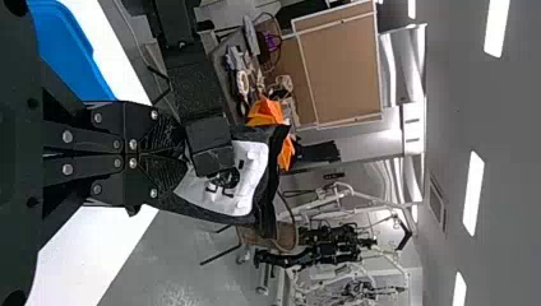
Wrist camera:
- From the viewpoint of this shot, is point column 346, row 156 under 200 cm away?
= no
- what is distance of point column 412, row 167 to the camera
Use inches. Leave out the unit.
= 206.2
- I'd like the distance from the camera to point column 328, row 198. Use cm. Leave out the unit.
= 353.1
